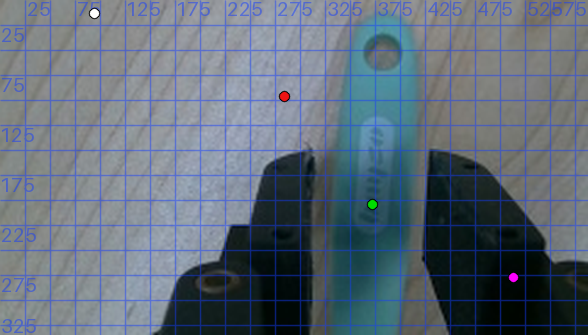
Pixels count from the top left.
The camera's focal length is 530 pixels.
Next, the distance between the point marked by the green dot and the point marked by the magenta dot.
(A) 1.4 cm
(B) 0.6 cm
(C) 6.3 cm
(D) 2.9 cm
D
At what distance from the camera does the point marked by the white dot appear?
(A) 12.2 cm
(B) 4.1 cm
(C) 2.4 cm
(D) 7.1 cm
A
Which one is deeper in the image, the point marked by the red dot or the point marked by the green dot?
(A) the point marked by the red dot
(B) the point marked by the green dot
A
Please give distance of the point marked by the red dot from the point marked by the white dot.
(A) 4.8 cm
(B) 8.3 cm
A
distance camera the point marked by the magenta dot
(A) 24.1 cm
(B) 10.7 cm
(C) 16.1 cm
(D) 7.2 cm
D
